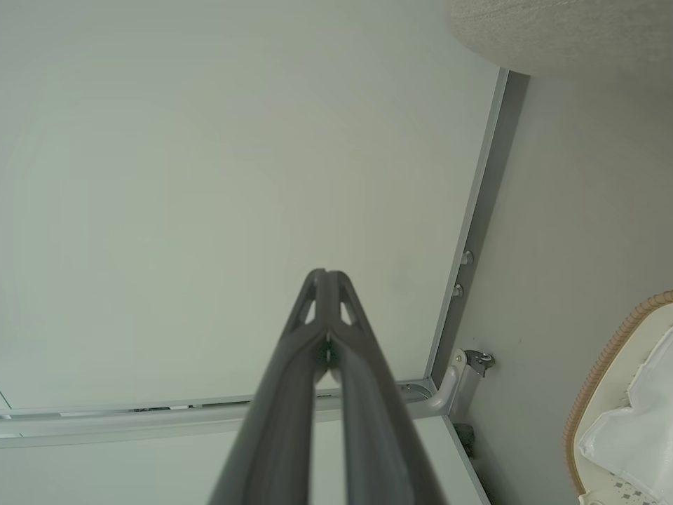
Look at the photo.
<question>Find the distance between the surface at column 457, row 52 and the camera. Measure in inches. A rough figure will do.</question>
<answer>Depth: 23 in.</answer>
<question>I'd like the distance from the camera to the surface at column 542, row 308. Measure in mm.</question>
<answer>It's 644 mm away.</answer>
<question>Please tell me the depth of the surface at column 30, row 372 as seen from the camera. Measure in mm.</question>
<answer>The depth is 774 mm.</answer>
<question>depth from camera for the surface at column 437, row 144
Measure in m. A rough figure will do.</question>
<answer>It's roughly 0.67 m from the lens.</answer>
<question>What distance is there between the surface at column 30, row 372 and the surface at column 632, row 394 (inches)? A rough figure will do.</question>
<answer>I get 45 in.</answer>
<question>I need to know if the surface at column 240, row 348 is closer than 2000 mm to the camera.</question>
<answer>Yes</answer>
